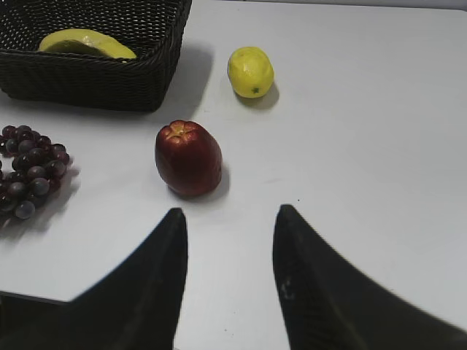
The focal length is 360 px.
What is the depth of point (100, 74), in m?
0.46
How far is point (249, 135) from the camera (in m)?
0.48
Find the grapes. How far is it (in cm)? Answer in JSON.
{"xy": [31, 172], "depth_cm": 41.3}
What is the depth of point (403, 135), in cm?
44.3
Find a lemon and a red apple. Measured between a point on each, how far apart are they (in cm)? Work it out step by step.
Lemon: pixel (251, 71), depth ≈ 48.1 cm
Red apple: pixel (189, 157), depth ≈ 37.0 cm
Offset in the image plane ≈ 13.7 cm
Depth offset = 48.1 - 37.0 = 11.1 cm
Total distance = √(offset in the image plane² + depth offset²) = √(13.7² + 11.1²) = 17.6 cm
